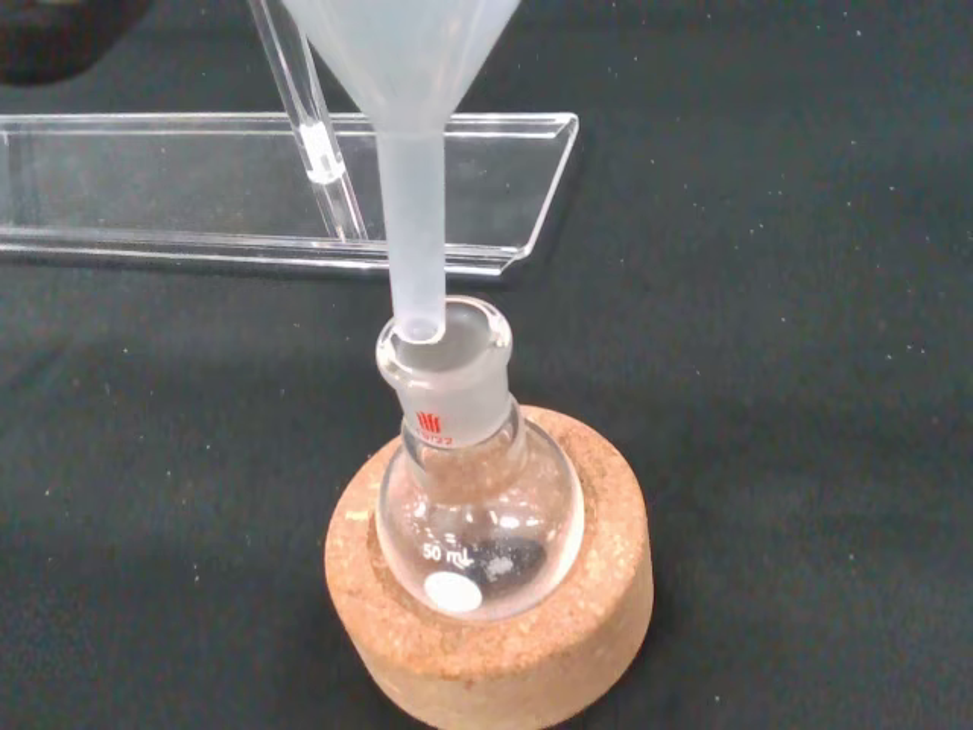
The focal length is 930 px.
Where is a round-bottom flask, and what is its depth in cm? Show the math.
Location: (481, 502)
Opposite edges: (378, 500), (542, 430)
Apparent size = sqrt((542 - 378)^2 + (500 - 430)^2) = 178 px
True size ≈ 4.0 cm
Depth = focal length * true size / apparent size = 930 * 4.0 / 178 = 20.9 cm
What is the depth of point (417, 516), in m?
0.201
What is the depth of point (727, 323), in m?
0.302
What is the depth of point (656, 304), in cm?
31.3
